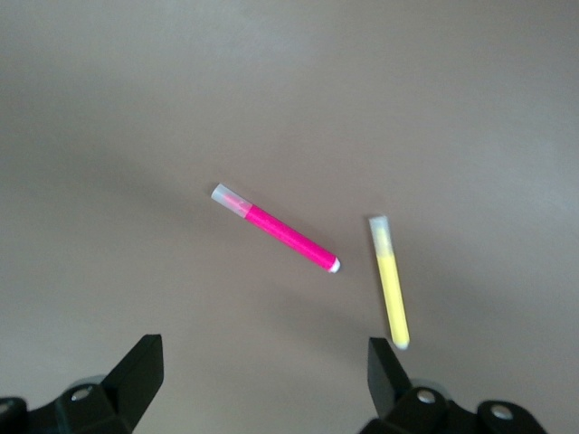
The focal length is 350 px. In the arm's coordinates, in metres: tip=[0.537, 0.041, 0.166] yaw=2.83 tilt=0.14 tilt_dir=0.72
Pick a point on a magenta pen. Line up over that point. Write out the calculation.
Magenta pen: at (276, 230)
Spot straight below the gripper: (290, 243)
Gap right in the picture ≈ -0.013 m
Gap up in the picture ≈ 0.013 m
Picture right, in the arm's axes = (cos(yaw), sin(yaw)) = (cos(2.83), sin(2.83)) = (-0.952, 0.307)
Picture up, in the arm's axes = (-sin(yaw), cos(yaw)) = (-0.307, -0.952)
Move = gap right * picture right + gap up * picture up = -0.013 * (-0.952, 0.307) + 0.013 * (-0.307, -0.952) = (0.008, -0.016) m
Target = tip + move = (0.537, 0.041) + (0.008, -0.016) = (0.545, 0.025) m
Length of the move = sqrt(0.008^2 + (-0.016)^2) = 0.018 m
Lined up to begin with (within 0.02 m)? 0.018 < 0.02, so yes
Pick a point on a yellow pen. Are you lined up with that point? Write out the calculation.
Yellow pen: at (390, 283)
Spot straight below the gripper: (290, 243)
Gap right in the picture ≈ 0.092 m
Gap up in the picture ≈ -0.038 m
Picture right, in the arm's axes = (cos(yaw), sin(yaw)) = (cos(2.83), sin(2.83)) = (-0.952, 0.307)
Picture up, in the arm's axes = (-sin(yaw), cos(yaw)) = (-0.307, -0.952)
Move = gap right * picture right + gap up * picture up = 0.092 * (-0.952, 0.307) + (-0.038) * (-0.307, -0.952) = (-0.076, 0.064) m
Target = tip + move = (0.537, 0.041) + (-0.076, 0.064) = (0.461, 0.105) m
Length of the move = sqrt((-0.076)^2 + 0.064^2) = 0.099 m
Lined up (within 0.02 m)? 0.099 >= 0.02, so no
